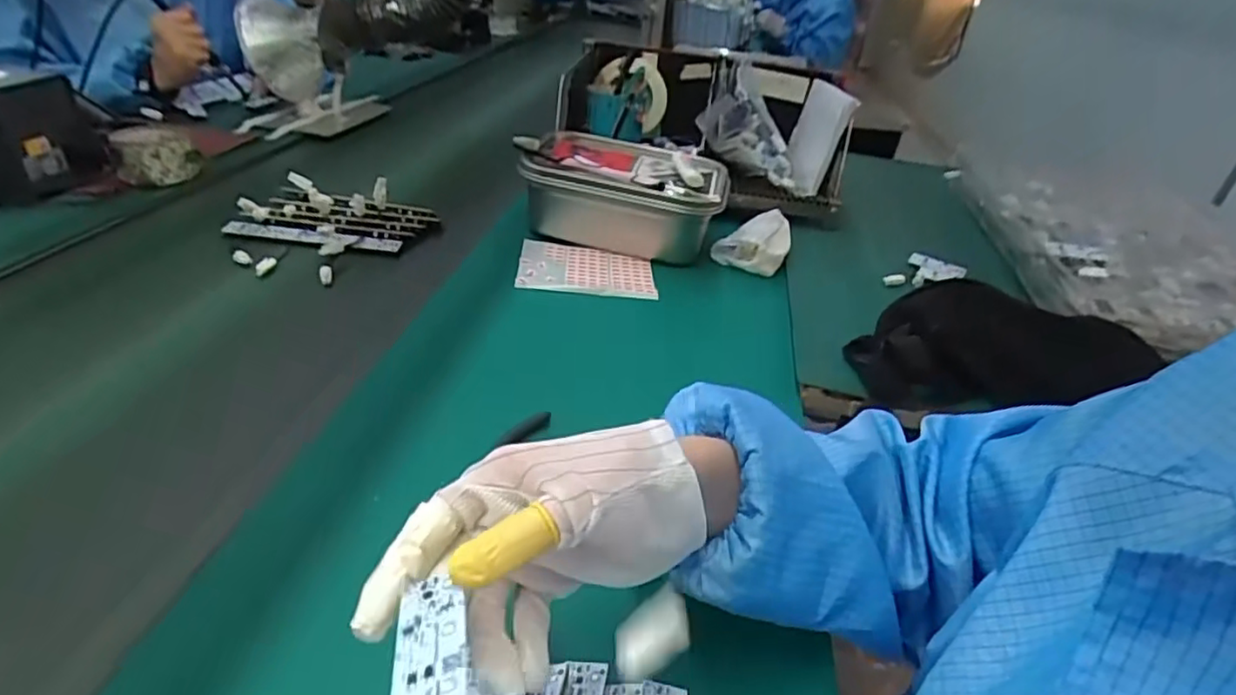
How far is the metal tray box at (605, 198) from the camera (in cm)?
78.0
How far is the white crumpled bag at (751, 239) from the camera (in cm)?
77.4
